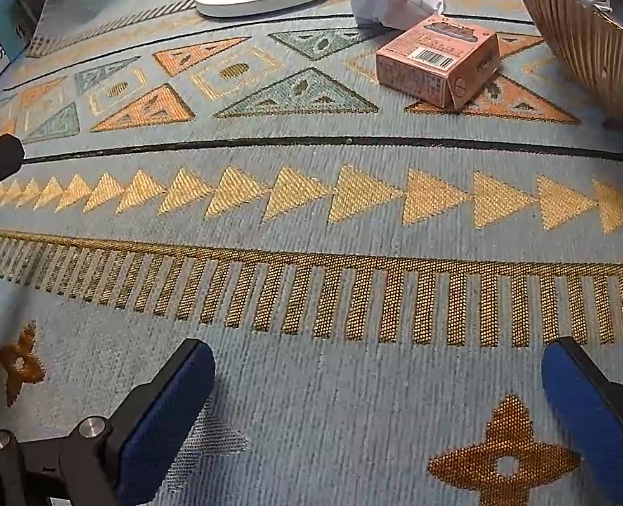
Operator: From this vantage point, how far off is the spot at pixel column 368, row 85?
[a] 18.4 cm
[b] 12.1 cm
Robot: a
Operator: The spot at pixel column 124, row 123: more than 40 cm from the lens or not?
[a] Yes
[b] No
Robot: b
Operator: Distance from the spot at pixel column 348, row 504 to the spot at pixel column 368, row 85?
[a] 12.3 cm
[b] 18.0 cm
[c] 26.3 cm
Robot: b
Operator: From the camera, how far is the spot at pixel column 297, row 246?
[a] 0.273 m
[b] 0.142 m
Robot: b
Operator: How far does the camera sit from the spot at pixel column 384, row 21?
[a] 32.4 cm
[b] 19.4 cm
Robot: b
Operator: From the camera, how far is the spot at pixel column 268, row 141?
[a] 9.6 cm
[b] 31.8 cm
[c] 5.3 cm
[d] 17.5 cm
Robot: d
